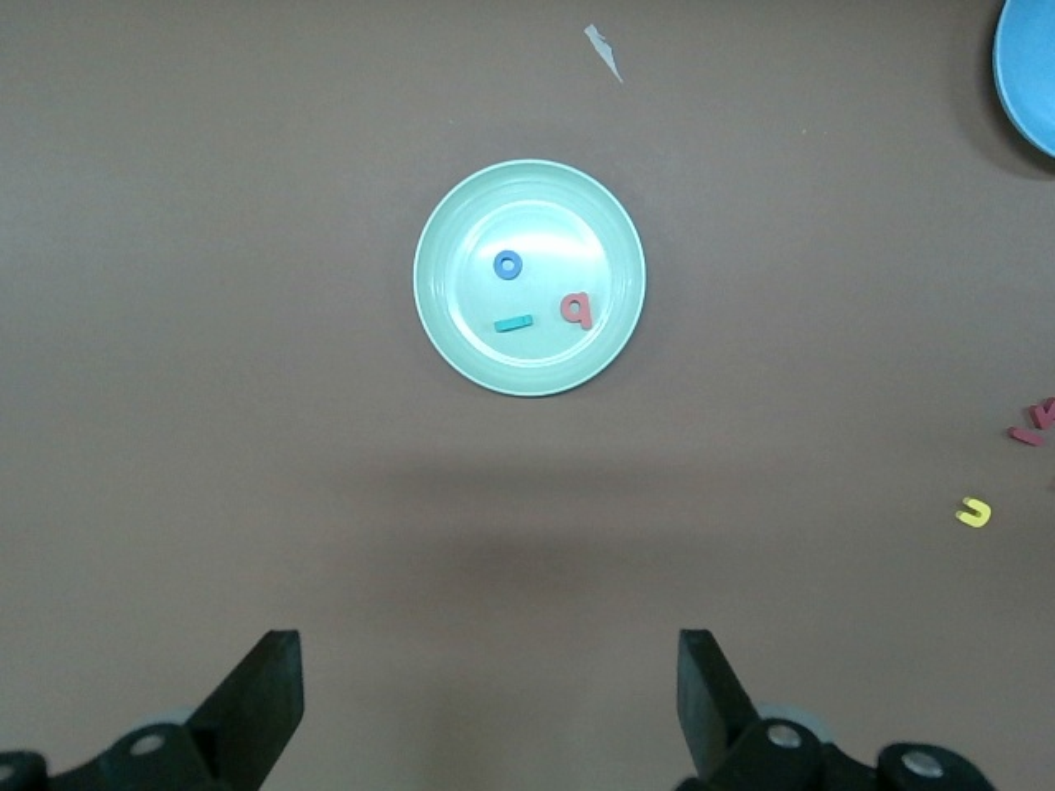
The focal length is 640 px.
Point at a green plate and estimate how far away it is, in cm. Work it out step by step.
Pixel: (529, 262)
Edge pixels: (529, 160), (529, 394)
Span in the image = 394 - 160 = 234 px
Physical span ≈ 19.8 cm
Depth = focal length · physical span / span in the image = 640 · 19.8 / 234 = 54.2 cm
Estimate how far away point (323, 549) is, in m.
0.608
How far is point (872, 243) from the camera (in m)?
0.550
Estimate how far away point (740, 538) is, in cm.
59.1
